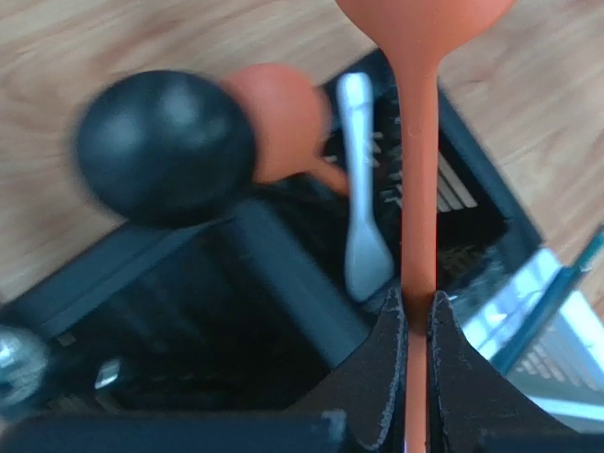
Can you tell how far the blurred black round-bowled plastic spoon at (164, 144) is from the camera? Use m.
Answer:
0.173
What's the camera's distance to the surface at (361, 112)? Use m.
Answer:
0.225
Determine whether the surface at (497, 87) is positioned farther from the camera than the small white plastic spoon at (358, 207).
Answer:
Yes
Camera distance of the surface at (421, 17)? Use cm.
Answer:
10.9
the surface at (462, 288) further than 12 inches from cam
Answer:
No
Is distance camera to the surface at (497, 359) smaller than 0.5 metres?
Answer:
Yes
